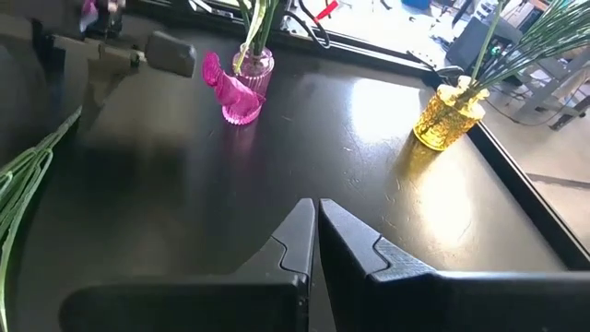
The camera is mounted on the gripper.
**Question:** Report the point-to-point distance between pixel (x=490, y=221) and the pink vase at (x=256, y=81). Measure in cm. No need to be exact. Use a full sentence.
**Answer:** The real-world distance between pixel (x=490, y=221) and the pink vase at (x=256, y=81) is approximately 35 cm.

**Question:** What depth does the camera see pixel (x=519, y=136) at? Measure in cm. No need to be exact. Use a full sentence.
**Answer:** Pixel (x=519, y=136) is at a depth of 258 cm.

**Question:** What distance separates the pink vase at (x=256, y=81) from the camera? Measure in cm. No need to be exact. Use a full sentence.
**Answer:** The range from the camera to the pink vase at (x=256, y=81) is 34 cm.

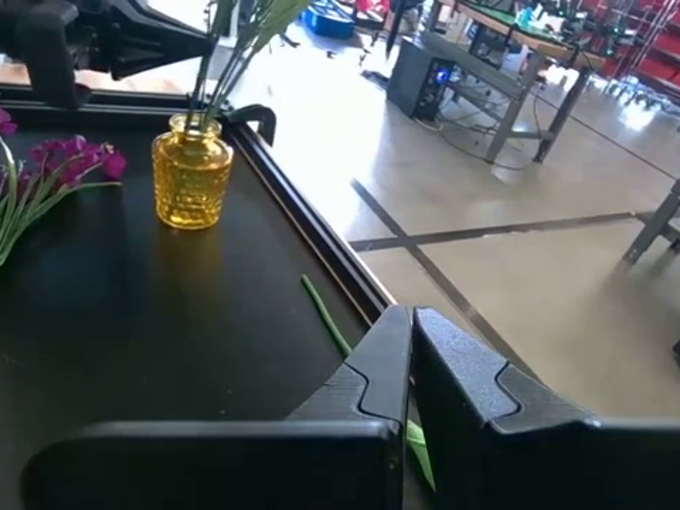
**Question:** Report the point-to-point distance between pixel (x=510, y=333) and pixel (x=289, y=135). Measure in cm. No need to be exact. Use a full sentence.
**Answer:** The real-world distance between pixel (x=510, y=333) and pixel (x=289, y=135) is approximately 170 cm.

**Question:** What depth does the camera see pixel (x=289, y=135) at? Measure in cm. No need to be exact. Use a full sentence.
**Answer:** Pixel (x=289, y=135) is at a depth of 273 cm.

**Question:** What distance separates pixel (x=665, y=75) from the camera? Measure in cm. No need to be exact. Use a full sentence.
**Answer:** The range from the camera to pixel (x=665, y=75) is 530 cm.

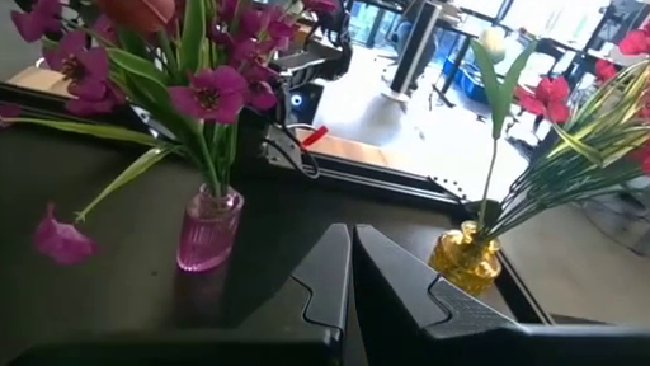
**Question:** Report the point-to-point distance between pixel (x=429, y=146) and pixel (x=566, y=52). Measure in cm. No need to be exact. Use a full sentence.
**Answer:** The real-world distance between pixel (x=429, y=146) and pixel (x=566, y=52) is approximately 235 cm.

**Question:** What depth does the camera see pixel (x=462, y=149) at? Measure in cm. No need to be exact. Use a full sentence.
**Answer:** Pixel (x=462, y=149) is at a depth of 327 cm.

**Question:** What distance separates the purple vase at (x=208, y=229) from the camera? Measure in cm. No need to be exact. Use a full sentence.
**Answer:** The range from the camera to the purple vase at (x=208, y=229) is 39 cm.

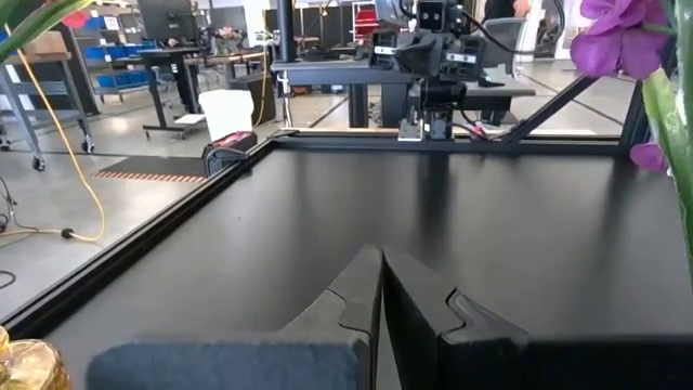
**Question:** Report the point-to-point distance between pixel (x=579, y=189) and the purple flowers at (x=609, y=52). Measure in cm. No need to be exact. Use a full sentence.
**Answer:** The real-world distance between pixel (x=579, y=189) and the purple flowers at (x=609, y=52) is approximately 45 cm.

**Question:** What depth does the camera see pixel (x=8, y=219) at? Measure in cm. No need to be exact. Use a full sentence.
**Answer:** Pixel (x=8, y=219) is at a depth of 237 cm.

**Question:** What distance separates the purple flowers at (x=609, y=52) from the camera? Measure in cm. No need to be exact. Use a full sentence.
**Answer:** The range from the camera to the purple flowers at (x=609, y=52) is 14 cm.

